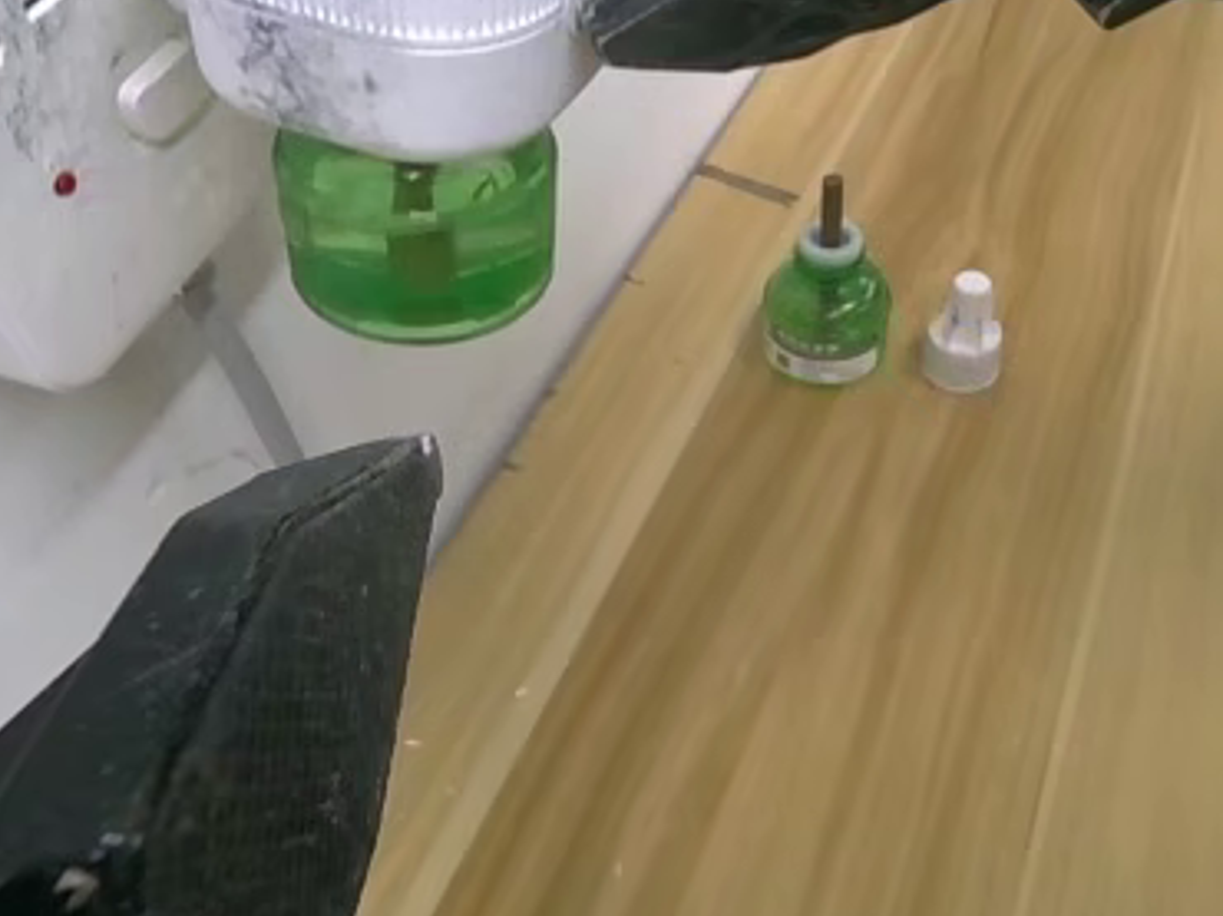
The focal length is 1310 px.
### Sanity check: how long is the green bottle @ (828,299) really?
about 70 mm

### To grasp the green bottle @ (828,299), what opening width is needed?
about 40 mm

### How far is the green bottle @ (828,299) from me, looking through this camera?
about 437 mm

